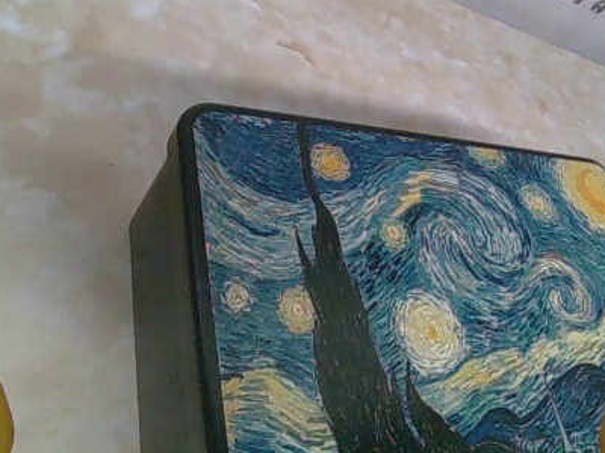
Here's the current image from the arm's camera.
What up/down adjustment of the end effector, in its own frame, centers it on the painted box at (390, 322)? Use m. Down by 0.061 metres.
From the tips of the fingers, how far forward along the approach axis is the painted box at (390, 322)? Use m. 0.100 metres.
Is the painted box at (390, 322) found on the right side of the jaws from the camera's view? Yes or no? Yes.
